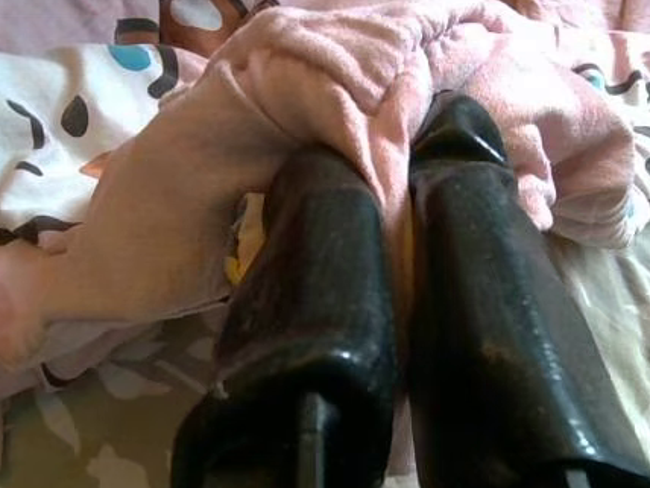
Can you tell how far the spot at pixel column 149, row 443 is from the camera?
(A) 18 cm
(B) 61 cm
(C) 33 cm
Answer:
(C)
Please estimate how far the spot at pixel column 2, row 137 lies from the spot at pixel column 646, row 69.
(A) 28 cm
(B) 18 cm
(C) 41 cm
(D) 12 cm
Answer:
(C)
Estimate how far from the lens the spot at pixel column 78, row 408 is.
(A) 33 cm
(B) 62 cm
Answer:
(A)
The spot at pixel column 20, row 409: more than 10 cm from the lens or not?
(A) Yes
(B) No
Answer:
(A)
quick q: the spot at pixel column 646, row 69 farther from cam than the spot at pixel column 140, row 353?
(A) Yes
(B) No
Answer:
(A)
Along the viewing direction, how far away is the spot at pixel column 2, row 137?
(A) 31 cm
(B) 49 cm
(C) 20 cm
(D) 76 cm
Answer:
(A)
What distance separates the spot at pixel column 72, row 371 from the camera?
(A) 54 cm
(B) 32 cm
Answer:
(B)
